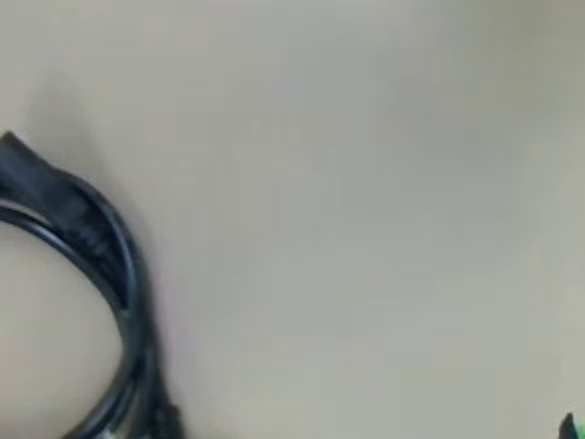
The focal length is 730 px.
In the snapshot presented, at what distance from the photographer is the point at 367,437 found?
0.279 meters

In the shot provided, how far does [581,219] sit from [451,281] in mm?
56

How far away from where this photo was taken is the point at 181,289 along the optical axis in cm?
29.1

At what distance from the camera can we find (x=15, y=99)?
0.302 metres

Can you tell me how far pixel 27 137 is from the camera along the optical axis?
301mm

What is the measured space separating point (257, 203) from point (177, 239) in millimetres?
36

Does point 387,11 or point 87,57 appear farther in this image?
point 87,57

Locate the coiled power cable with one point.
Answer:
(11,335)

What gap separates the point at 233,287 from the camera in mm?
287

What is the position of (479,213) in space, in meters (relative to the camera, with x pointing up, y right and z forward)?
(0.003, 0.070, 0.268)

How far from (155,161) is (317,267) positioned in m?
0.078

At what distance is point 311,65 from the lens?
27.8cm

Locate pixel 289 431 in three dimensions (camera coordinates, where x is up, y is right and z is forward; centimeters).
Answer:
(-8.5, -0.2, 28.5)

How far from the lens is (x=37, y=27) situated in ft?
0.981

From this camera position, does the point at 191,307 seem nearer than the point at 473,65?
No

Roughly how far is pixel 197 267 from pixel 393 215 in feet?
0.264

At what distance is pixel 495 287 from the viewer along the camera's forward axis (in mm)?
268
